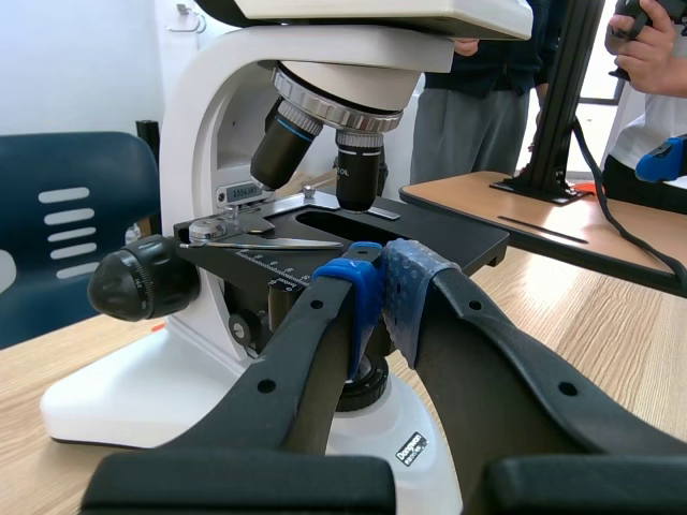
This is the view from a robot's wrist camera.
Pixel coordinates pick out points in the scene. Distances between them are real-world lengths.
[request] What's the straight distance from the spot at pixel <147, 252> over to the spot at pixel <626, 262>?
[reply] 0.721 m
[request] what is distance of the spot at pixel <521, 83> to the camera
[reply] 1.517 m
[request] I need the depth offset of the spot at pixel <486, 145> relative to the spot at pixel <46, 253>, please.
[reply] 0.693 m
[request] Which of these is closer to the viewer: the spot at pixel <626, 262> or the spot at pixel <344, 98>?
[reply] the spot at pixel <344, 98>
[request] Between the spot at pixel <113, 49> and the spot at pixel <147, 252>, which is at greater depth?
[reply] the spot at pixel <113, 49>
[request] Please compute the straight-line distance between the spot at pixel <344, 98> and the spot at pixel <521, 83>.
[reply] 1.591 m
